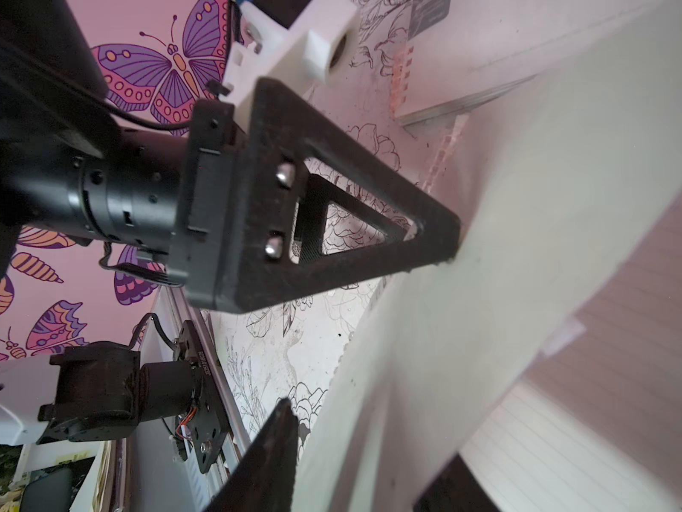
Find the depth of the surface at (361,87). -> approximately 26.2 cm
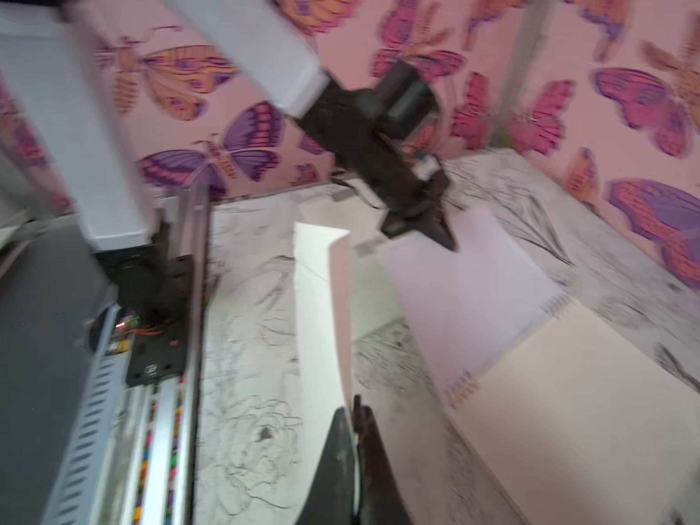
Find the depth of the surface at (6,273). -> approximately 49.5 cm
